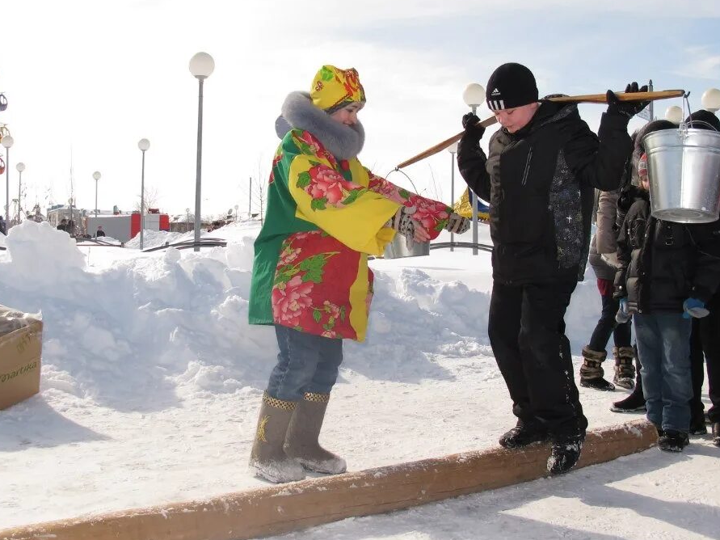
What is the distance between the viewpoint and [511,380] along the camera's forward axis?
360 cm

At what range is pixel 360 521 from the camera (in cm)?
263

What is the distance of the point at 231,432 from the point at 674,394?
2.22 meters

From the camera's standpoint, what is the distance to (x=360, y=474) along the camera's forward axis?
2725mm

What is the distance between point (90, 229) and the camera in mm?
38241

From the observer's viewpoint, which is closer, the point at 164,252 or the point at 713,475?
the point at 713,475

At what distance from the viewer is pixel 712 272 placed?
397 centimetres

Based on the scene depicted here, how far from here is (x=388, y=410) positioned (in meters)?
4.76

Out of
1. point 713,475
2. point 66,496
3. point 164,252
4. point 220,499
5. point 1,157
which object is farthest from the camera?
point 1,157

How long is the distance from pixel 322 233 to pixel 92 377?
2438mm

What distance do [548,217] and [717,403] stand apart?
1.58m

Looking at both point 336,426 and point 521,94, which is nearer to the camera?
point 521,94

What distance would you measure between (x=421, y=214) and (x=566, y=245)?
64 cm

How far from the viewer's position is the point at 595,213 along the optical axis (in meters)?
6.12

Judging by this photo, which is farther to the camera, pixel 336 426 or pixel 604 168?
pixel 336 426

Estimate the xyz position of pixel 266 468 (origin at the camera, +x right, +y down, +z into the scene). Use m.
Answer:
(-0.38, 0.81, 3.19)

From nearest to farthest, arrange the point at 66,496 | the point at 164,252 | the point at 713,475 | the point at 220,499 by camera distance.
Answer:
the point at 220,499
the point at 66,496
the point at 713,475
the point at 164,252

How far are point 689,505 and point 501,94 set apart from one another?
176 cm

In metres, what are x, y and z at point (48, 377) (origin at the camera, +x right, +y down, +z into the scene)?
(-1.89, 0.65, 4.65)

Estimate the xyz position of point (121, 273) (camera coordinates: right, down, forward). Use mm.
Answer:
(-1880, 29, 6062)

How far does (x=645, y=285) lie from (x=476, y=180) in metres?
1.07

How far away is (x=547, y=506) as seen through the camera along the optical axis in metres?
2.93

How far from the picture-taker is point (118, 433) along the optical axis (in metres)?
3.97
